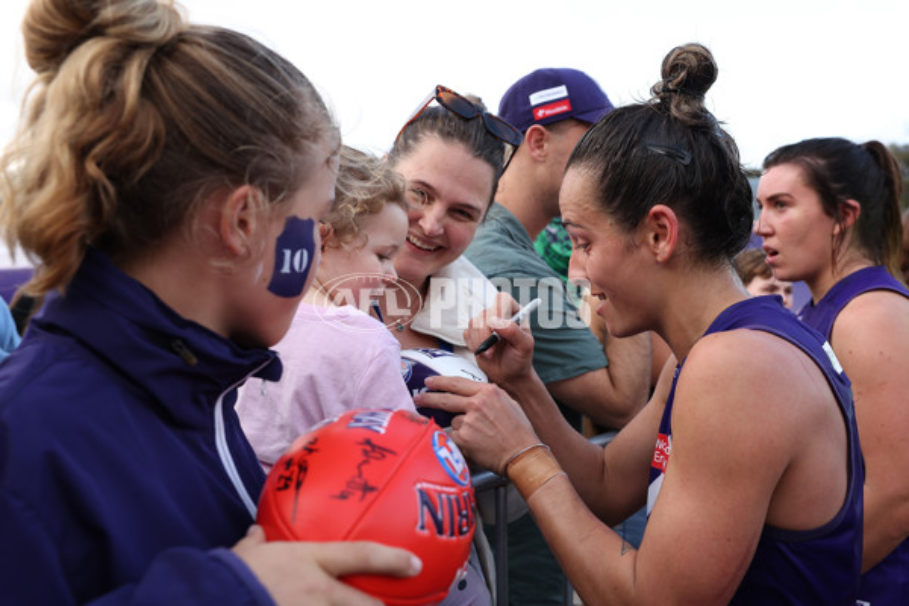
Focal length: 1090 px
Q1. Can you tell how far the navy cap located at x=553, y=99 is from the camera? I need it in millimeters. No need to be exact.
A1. That's 1806mm.

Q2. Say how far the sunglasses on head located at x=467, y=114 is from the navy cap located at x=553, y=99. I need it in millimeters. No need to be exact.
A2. Straight line: 381mm.

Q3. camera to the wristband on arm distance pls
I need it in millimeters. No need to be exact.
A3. Maybe 1170mm.

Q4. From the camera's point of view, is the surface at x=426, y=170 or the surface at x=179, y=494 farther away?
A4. The surface at x=426, y=170 is further.

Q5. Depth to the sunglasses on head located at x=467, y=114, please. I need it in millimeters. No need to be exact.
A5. 1464mm, roughly.

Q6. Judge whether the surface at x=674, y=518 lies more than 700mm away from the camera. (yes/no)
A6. yes

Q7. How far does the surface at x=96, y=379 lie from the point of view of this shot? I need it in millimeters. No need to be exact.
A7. It's roughly 831mm from the lens.

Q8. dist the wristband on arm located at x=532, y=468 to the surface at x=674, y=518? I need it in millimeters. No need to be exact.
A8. Close to 194mm.

